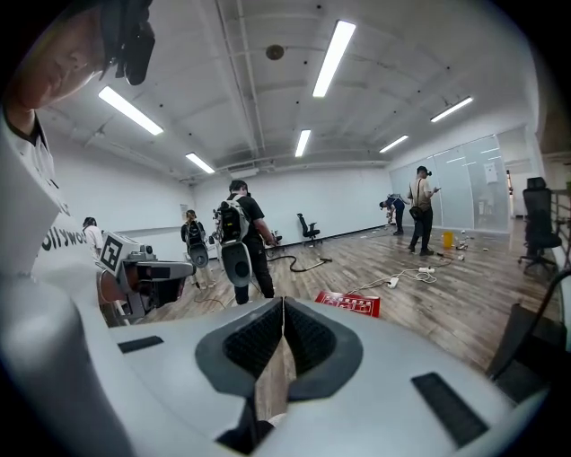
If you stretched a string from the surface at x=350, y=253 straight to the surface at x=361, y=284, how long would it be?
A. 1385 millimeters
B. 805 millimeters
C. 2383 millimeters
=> A.
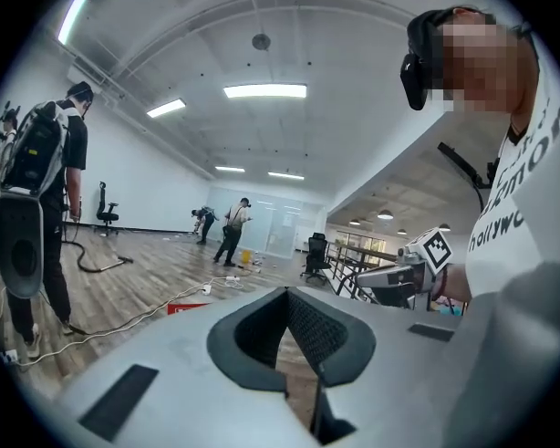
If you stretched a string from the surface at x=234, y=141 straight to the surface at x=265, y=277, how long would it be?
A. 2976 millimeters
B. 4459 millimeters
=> B.
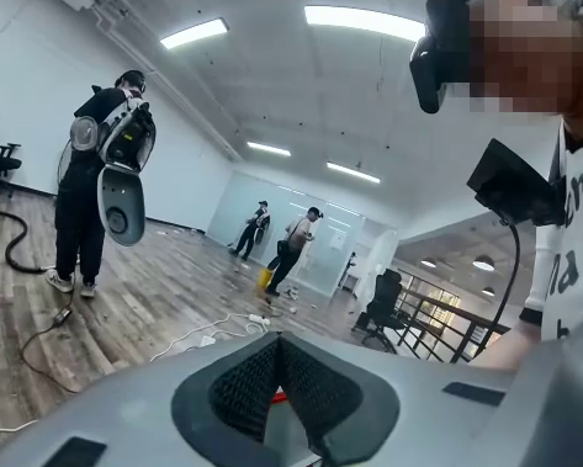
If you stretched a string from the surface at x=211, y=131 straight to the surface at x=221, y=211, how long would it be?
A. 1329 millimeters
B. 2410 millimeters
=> B.
